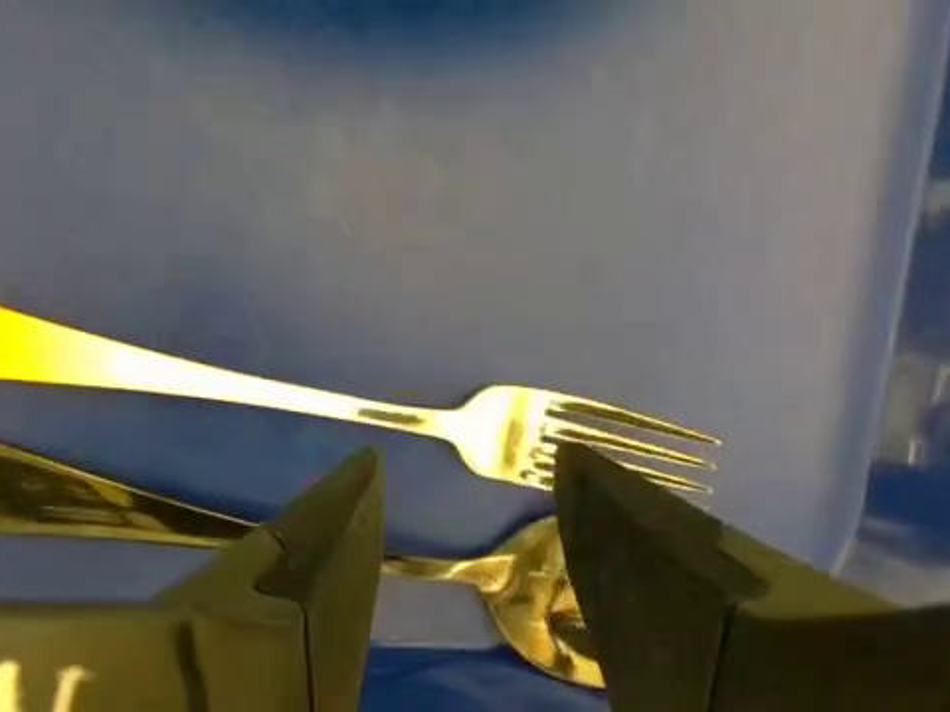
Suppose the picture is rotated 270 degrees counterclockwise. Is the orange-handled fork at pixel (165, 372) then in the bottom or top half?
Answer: top
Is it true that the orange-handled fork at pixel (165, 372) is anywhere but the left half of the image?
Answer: no
